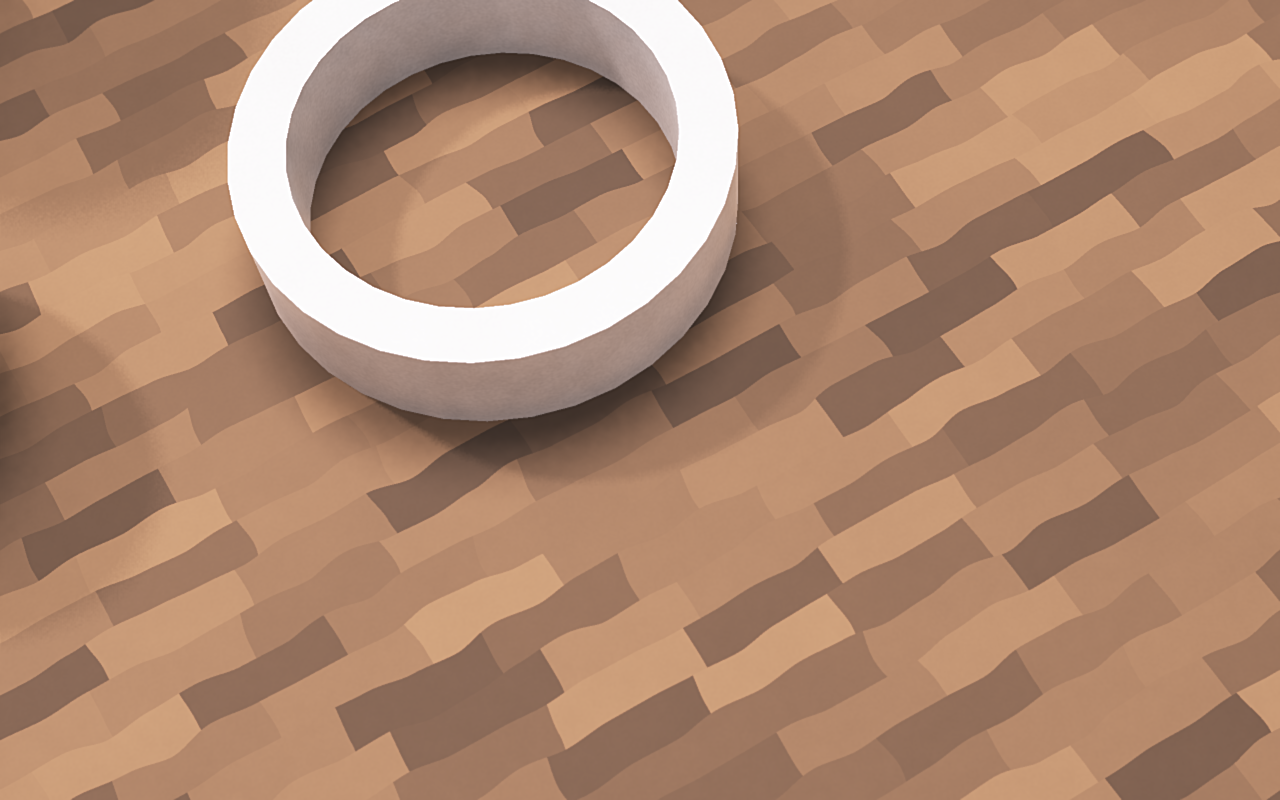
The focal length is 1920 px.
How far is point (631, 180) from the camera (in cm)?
39.1
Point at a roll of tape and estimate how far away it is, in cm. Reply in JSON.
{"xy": [498, 343], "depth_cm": 34.8}
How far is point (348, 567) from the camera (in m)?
0.356
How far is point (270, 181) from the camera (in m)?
0.366
